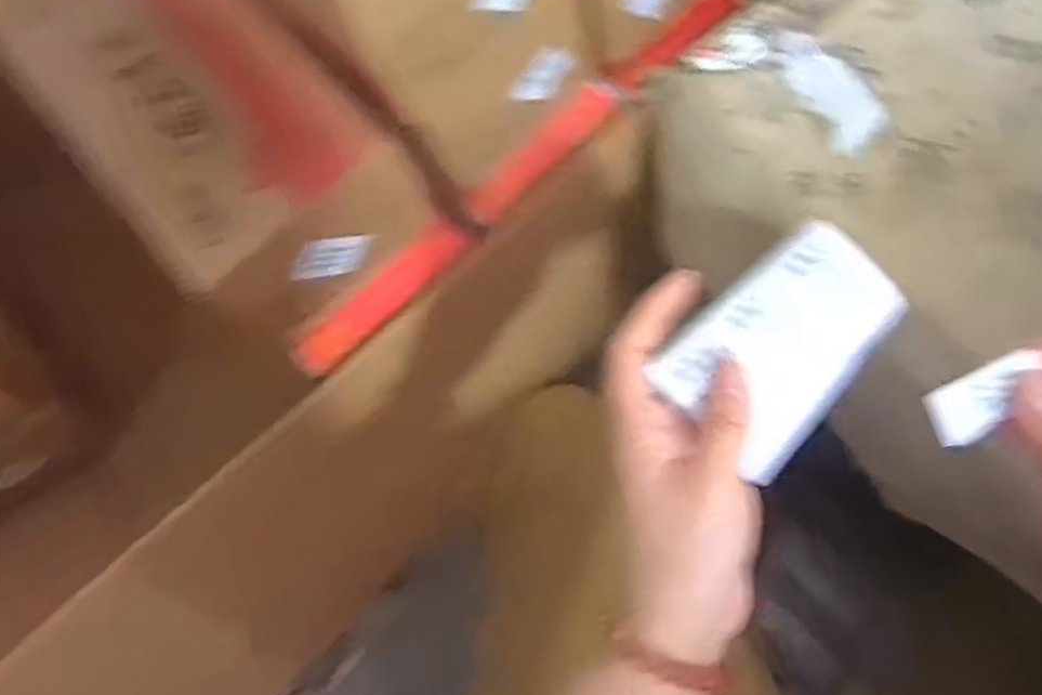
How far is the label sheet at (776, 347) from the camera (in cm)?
35.0
